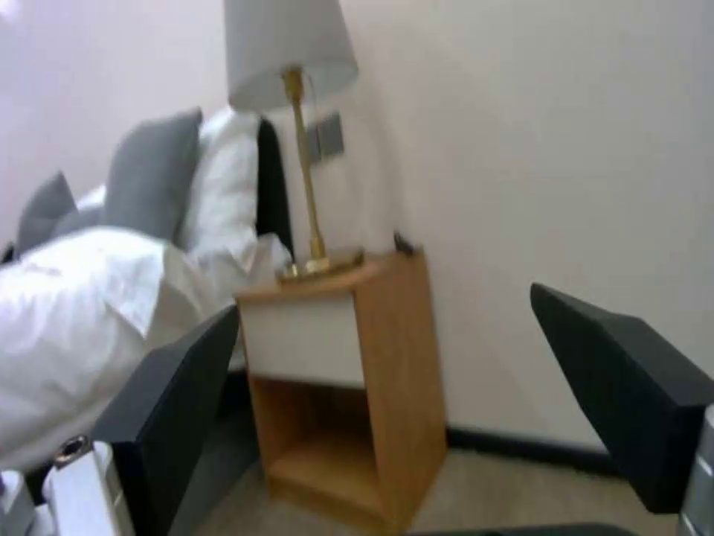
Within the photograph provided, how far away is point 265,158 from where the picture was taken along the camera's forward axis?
47.90 inches

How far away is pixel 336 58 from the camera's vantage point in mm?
808

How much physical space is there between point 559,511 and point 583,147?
568 millimetres

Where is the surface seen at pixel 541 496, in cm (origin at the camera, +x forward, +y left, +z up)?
(80.3, -40.8, -38.5)

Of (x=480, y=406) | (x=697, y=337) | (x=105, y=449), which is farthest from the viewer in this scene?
(x=480, y=406)

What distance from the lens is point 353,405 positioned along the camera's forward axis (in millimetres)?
1174

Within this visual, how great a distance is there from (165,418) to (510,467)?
38.63 inches

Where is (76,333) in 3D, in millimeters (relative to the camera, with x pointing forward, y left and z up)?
(691, 531, -101)

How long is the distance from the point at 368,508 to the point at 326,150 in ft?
2.474

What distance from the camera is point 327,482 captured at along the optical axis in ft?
2.925

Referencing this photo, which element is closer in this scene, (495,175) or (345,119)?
(495,175)

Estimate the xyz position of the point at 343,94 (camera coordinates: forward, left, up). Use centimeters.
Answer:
(107.0, 4.0, 36.9)

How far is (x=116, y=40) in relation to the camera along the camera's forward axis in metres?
1.634

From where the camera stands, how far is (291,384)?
3.506 feet

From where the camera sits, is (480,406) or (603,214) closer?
(603,214)

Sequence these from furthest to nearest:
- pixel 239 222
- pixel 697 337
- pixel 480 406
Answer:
pixel 239 222
pixel 480 406
pixel 697 337

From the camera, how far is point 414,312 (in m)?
0.908

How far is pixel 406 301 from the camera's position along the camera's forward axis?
0.882 metres

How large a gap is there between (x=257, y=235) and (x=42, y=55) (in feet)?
5.955

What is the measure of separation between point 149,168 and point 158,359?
1105mm

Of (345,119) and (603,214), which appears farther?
(345,119)

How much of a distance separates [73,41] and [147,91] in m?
0.669

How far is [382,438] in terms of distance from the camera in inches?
30.29
